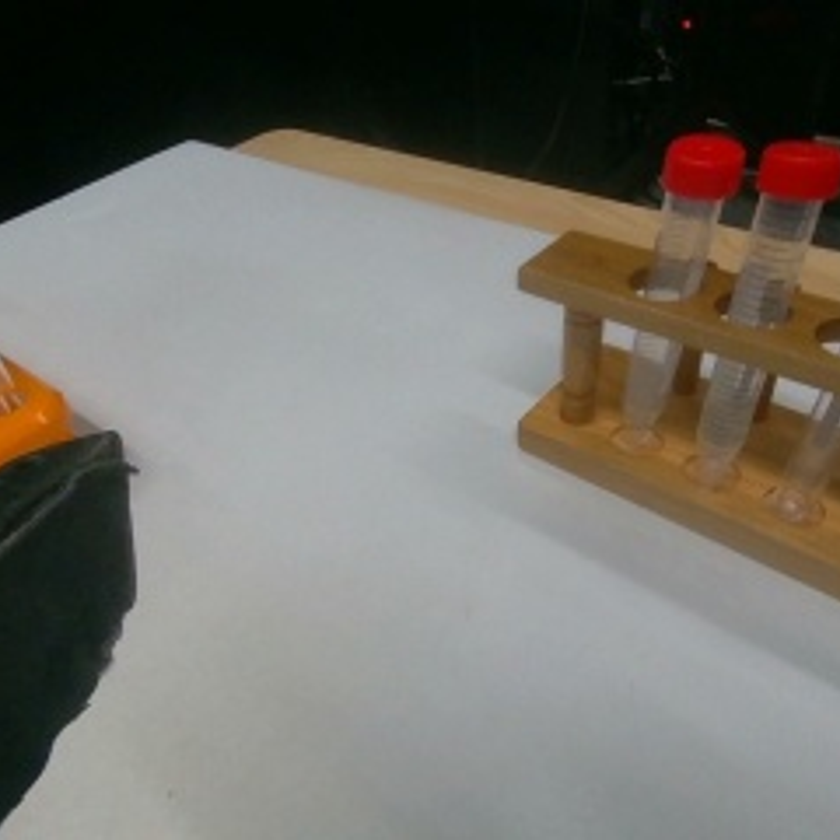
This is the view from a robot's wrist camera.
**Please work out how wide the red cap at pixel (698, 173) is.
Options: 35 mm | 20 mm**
20 mm

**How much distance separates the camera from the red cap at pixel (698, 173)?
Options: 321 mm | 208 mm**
208 mm

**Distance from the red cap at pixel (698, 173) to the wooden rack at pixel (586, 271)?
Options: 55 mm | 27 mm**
55 mm

